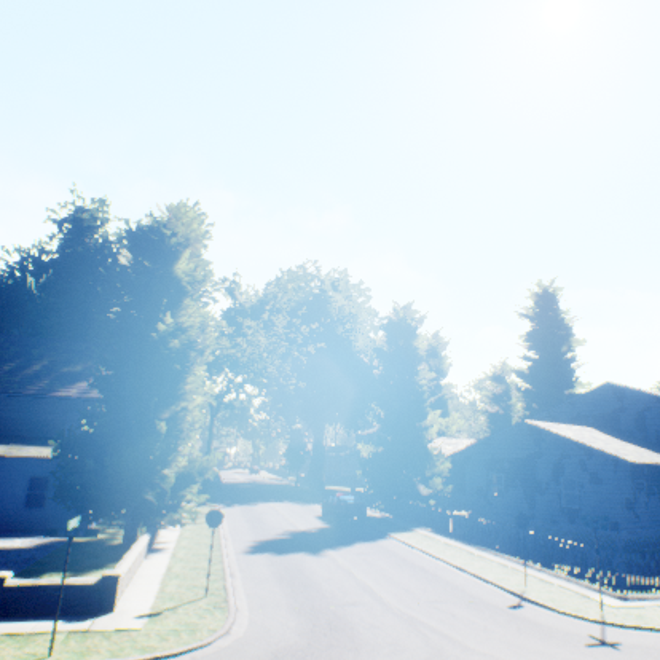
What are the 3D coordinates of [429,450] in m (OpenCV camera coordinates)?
(7.03, 8.36, 35.20)

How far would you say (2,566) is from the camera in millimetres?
18362

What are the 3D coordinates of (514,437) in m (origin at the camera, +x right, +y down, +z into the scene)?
(11.51, 6.70, 31.09)

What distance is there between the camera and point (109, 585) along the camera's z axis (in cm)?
1336

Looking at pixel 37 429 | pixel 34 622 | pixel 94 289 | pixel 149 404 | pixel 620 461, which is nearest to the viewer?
pixel 34 622

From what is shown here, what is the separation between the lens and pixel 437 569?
19.8 meters

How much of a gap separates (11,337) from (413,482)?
29827 mm

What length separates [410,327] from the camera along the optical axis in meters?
38.6

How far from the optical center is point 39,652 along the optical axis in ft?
34.8

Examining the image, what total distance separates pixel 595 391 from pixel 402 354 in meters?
14.9

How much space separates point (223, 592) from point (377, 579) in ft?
17.8

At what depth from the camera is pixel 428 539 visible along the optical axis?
26556mm

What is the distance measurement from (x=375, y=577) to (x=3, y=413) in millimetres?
25143

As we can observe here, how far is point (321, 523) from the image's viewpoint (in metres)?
32.4

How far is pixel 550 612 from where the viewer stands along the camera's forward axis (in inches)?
562

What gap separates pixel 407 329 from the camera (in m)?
38.2

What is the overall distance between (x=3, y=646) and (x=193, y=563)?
871 cm

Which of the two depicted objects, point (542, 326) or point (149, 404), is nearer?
point (149, 404)

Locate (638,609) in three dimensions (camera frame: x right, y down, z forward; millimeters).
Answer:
(9013, 8151, 14478)

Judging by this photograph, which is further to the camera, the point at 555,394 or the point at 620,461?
the point at 555,394

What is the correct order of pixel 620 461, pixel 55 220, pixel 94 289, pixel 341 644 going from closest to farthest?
1. pixel 341 644
2. pixel 620 461
3. pixel 94 289
4. pixel 55 220

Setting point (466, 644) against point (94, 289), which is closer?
point (466, 644)

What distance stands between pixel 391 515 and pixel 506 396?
34845 mm
